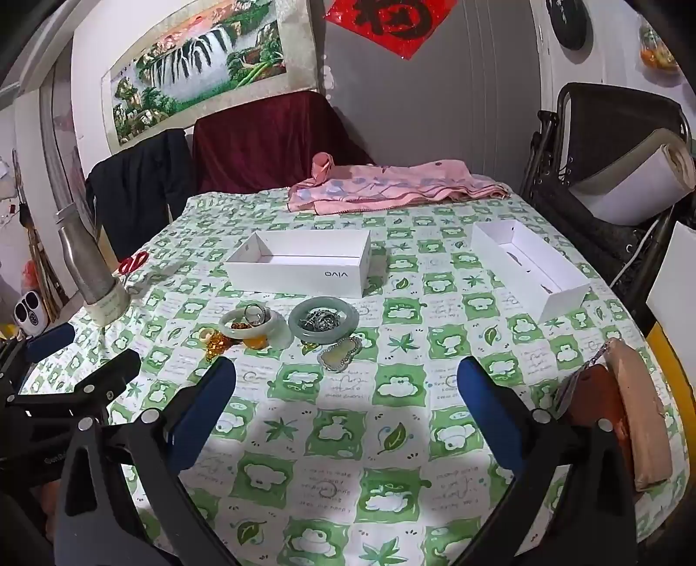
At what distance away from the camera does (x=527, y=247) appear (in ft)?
1.15

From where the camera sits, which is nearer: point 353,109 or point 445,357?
point 445,357

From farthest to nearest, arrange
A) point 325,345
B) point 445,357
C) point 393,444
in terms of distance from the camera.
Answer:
point 325,345
point 445,357
point 393,444

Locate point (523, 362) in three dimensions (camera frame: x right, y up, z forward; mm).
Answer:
(174, -75, 212)

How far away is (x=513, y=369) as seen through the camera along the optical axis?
20.9 centimetres

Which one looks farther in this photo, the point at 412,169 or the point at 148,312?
the point at 412,169

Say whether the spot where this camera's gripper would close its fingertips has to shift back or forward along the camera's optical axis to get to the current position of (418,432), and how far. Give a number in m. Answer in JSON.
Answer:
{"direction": "forward", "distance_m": 0.051}

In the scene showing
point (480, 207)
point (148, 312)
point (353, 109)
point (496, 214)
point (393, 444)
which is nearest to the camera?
point (393, 444)

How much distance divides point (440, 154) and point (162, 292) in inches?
35.24

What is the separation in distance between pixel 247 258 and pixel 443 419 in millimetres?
337

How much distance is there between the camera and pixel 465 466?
0.15 m

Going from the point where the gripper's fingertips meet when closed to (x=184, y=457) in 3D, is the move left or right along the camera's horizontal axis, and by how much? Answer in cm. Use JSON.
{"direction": "left", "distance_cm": 5.0}

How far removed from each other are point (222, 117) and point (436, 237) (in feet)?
2.34

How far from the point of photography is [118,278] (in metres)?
0.35

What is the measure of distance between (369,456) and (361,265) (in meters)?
0.20

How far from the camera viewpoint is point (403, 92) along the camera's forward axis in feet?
2.29

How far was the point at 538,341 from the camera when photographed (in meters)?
0.23

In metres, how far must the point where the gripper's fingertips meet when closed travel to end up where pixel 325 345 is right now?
0.14

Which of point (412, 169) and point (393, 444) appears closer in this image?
point (393, 444)

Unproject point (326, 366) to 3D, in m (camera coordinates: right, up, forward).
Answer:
(-0.017, -0.075, 0.241)

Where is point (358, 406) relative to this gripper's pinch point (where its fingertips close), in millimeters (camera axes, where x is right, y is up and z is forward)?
(10, -65, 78)

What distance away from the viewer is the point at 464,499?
128 mm

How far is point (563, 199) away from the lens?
48.7 centimetres

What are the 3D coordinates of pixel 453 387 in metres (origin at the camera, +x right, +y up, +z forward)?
(0.094, -0.089, 0.208)

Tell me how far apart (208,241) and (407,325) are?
17.67 inches

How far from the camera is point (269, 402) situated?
0.21 meters

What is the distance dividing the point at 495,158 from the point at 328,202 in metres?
0.66
